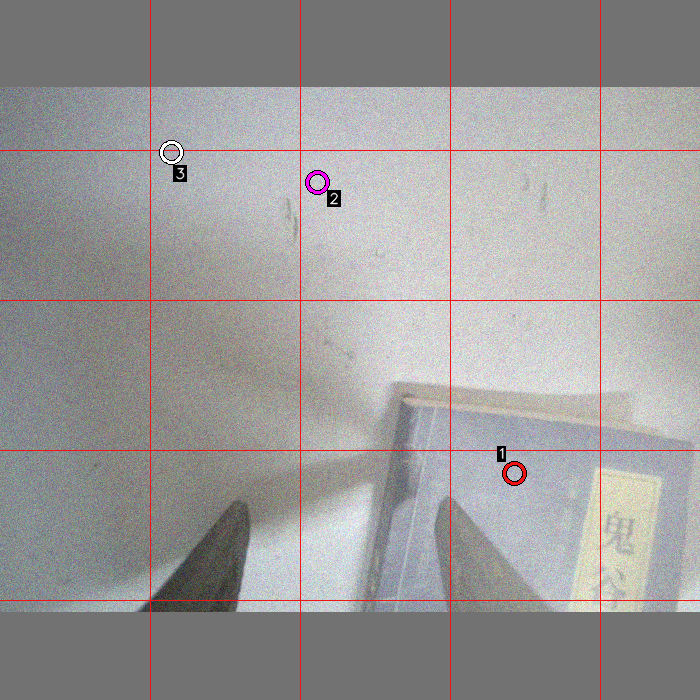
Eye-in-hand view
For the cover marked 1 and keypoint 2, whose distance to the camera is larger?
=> the cover marked 1
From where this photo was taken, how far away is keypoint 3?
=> 0.076 metres
